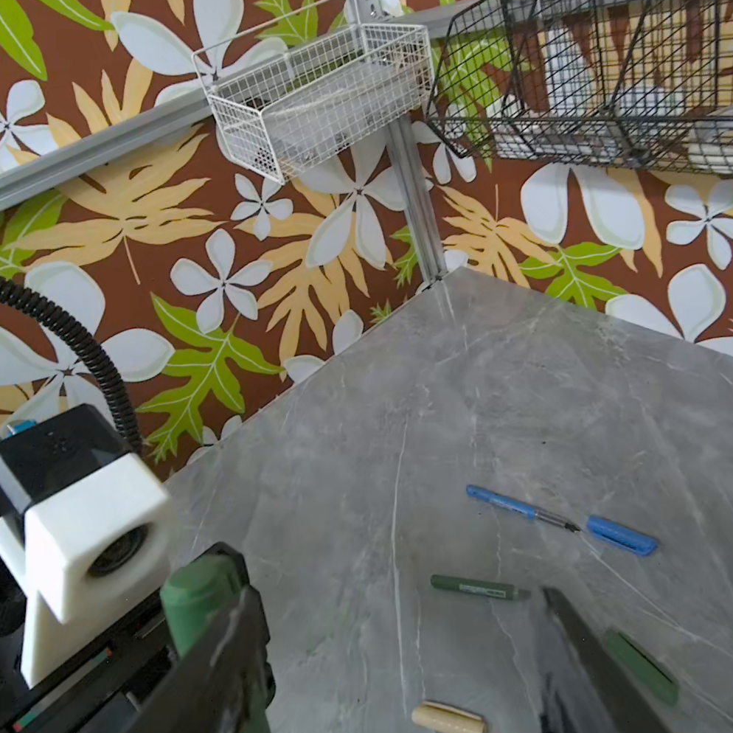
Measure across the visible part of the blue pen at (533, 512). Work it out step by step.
Physical span: about 12.0 cm
Edge pixels: (466, 489), (580, 529)
Apparent span = sqrt((580 - 466)^2 + (529 - 489)^2) = 121 px
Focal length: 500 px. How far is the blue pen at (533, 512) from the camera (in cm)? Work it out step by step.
Depth = focal length * physical span / apparent span = 500 * 12.0 / 121 = 49.6 cm
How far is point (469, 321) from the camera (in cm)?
79.6
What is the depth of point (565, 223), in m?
0.684
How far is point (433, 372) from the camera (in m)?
0.730
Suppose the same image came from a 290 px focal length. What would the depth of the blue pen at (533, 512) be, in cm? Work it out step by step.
Depth = focal length * physical span / apparent span = 290 * 12.0 / 121 = 28.8 cm
